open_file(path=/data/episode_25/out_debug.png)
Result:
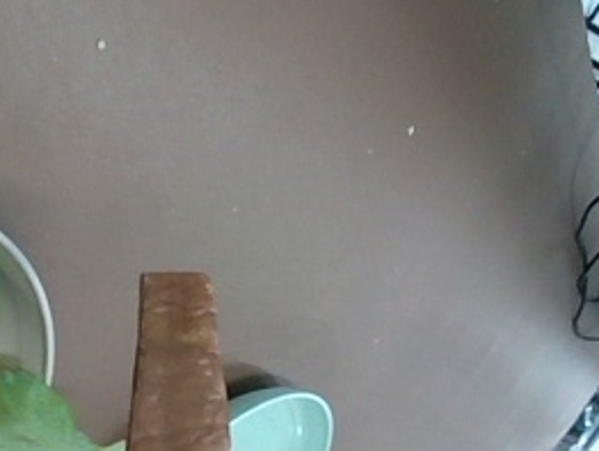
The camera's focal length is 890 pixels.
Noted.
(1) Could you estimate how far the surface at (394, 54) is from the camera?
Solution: 0.460m
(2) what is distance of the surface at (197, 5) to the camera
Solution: 0.335m
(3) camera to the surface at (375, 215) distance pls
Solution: 0.534m
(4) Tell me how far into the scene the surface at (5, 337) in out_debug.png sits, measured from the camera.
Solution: 0.317m
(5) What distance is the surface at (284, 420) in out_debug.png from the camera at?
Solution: 0.543m
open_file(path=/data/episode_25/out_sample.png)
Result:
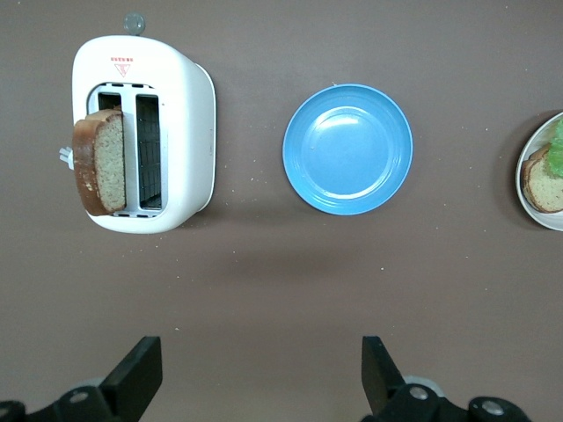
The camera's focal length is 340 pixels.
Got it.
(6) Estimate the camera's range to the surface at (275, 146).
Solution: 0.539m
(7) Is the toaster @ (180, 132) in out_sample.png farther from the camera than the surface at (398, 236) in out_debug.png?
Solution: no
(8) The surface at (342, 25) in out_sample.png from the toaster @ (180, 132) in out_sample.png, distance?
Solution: 0.302m
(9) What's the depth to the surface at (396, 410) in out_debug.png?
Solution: 0.741m
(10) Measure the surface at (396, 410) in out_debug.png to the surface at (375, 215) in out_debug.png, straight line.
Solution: 0.263m
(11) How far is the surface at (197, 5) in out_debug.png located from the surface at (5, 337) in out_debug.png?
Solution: 0.142m
